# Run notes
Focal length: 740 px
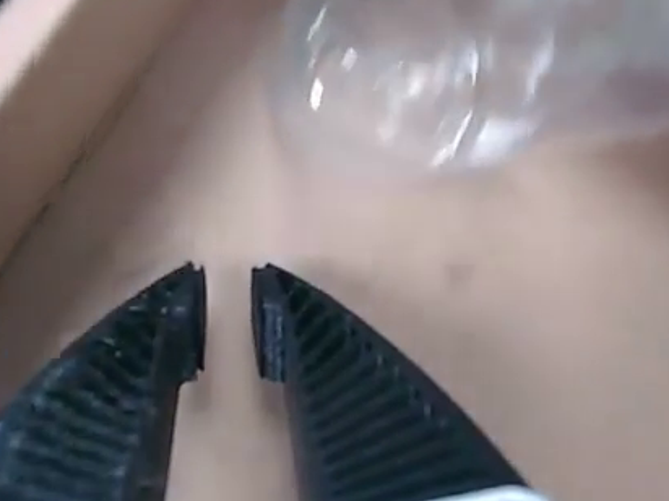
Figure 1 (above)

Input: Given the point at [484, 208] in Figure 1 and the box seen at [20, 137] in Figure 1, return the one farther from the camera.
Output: point at [484, 208] in Figure 1
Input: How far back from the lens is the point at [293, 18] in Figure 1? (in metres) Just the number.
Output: 0.142
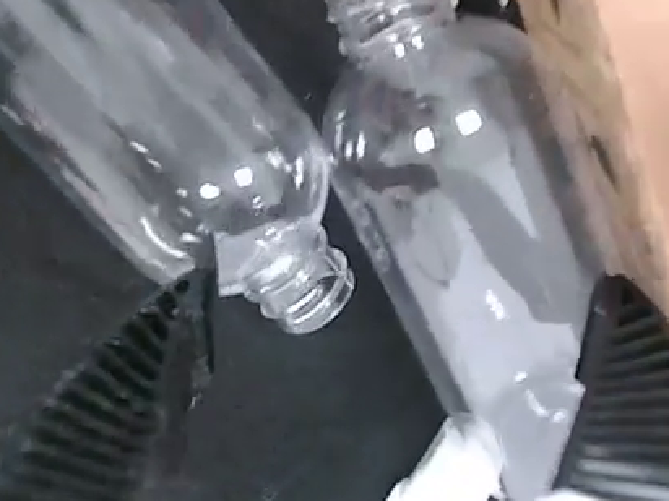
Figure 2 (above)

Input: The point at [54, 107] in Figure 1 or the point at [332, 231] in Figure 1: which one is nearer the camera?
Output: point at [54, 107] in Figure 1
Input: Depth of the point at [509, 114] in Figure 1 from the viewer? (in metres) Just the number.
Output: 0.148
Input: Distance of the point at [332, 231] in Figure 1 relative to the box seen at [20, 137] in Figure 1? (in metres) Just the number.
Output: 0.065
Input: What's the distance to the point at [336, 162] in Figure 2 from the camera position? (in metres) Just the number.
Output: 0.128
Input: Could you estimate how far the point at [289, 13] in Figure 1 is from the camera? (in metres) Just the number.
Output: 0.142
